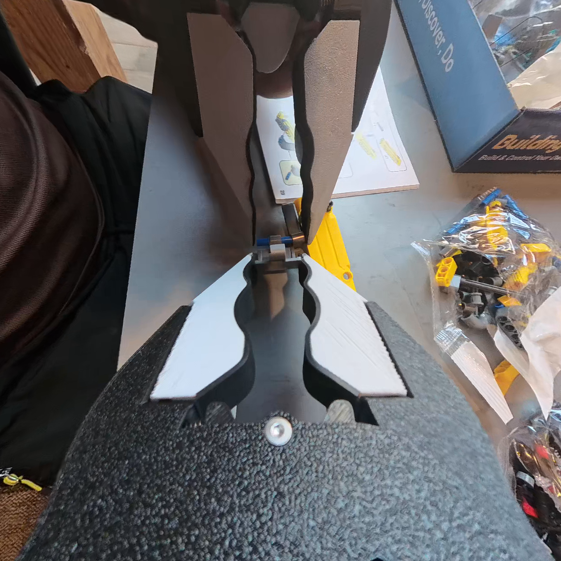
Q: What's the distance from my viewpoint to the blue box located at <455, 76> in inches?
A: 7.9 inches
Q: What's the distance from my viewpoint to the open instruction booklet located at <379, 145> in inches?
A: 8.2 inches
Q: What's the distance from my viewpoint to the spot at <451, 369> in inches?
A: 6.3 inches
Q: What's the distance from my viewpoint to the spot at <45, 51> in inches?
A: 24.9 inches
